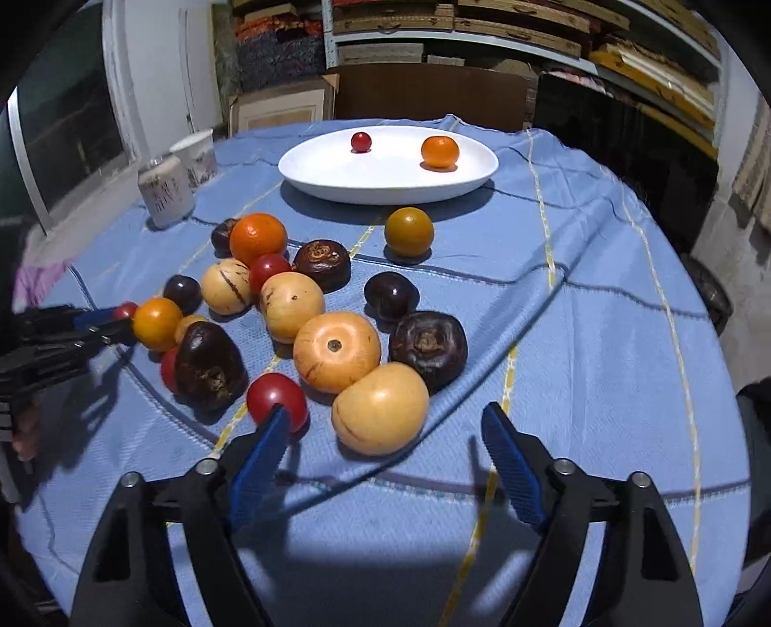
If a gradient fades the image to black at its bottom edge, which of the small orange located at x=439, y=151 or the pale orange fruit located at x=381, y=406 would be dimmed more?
the pale orange fruit
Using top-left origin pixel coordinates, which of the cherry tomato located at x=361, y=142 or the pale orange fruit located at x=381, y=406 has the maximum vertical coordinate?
the pale orange fruit
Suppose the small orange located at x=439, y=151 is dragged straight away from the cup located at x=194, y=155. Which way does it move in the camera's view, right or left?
right
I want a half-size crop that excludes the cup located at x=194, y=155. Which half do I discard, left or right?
left
